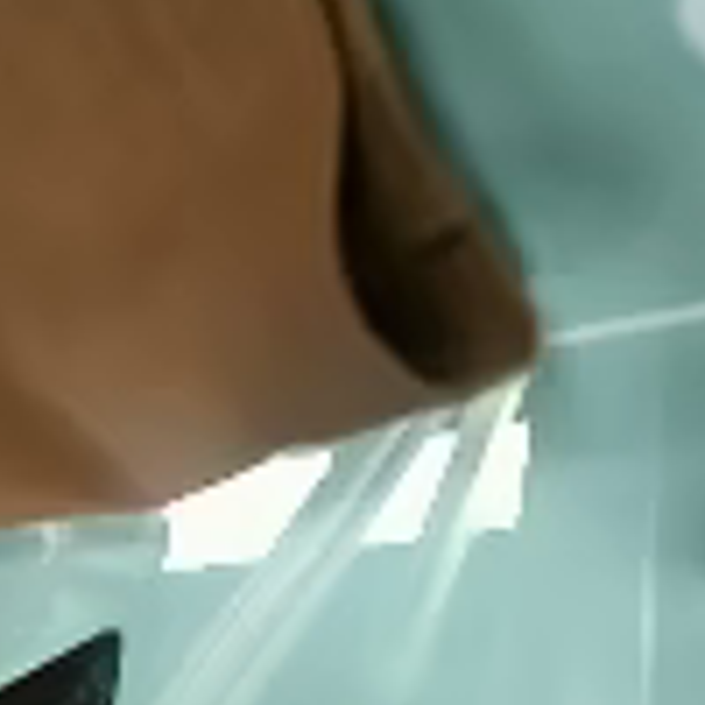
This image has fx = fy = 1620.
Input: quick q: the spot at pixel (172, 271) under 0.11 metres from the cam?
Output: no
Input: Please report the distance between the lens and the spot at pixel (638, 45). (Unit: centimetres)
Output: 14.9
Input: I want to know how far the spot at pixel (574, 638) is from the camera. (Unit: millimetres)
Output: 206
